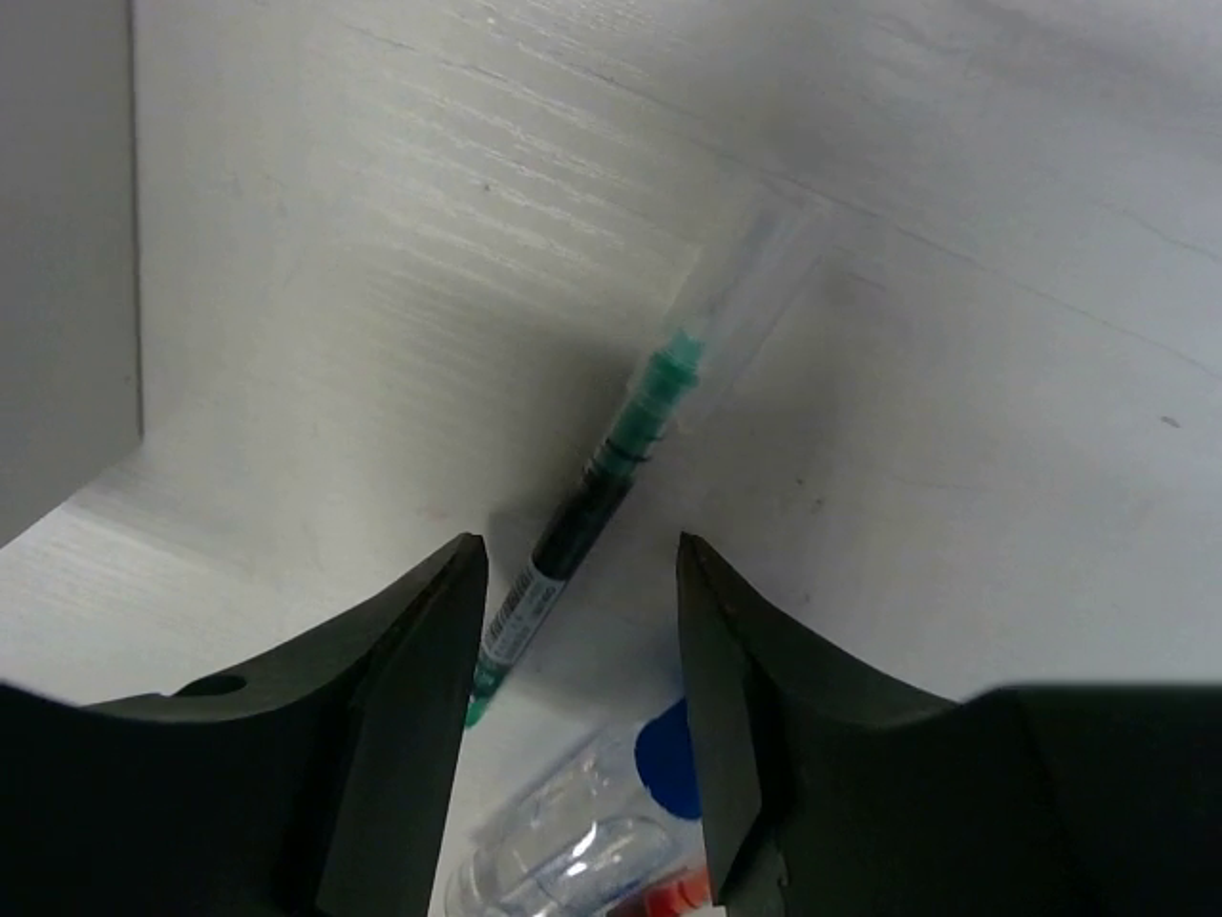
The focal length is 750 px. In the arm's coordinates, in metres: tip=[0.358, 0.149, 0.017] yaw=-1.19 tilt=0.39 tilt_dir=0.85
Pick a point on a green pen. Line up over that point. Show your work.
Green pen: at (596, 499)
Spot straight below the gripper: (580, 553)
Error right in the image ~ 0.003 m
Error up in the image ~ 0.014 m
Image right, in the arm's axes = (cos(yaw), sin(yaw)) = (cos(-1.19), sin(-1.19)) = (0.372, -0.928)
Image up, in the arm's axes = (-sin(yaw), cos(yaw)) = (0.928, 0.372)
Move = error right * image right + error up * image up = 0.003 * (0.372, -0.928) + 0.014 * (0.928, 0.372) = (0.014, 0.002) m
Goal = tip + move = (0.358, 0.149) + (0.014, 0.002) = (0.372, 0.151) m
Length of the move = sqrt(0.014**2 + 0.002**2) = 0.014 m
Lined up to begin with (within 0.02 m)? 0.014 < 0.02, so yes
